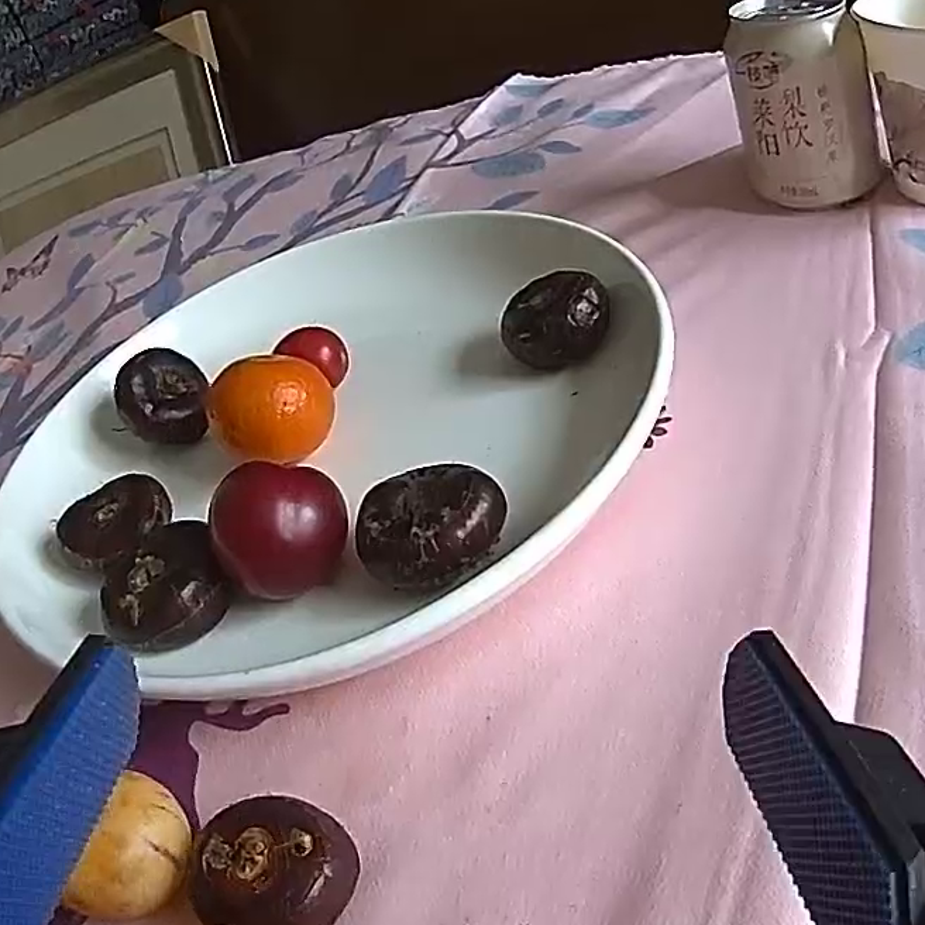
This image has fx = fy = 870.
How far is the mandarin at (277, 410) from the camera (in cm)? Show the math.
True span ≈ 4.5 cm
Edge pixels: (207, 410), (334, 410)
Span in pixels = 334 - 207 = 127 px
Distance from the camera = focal length * true span / span in pixels = 870 * 4.5 / 127 = 30.8 cm
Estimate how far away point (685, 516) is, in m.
0.241
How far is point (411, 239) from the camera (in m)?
0.386
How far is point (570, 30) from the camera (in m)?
1.060
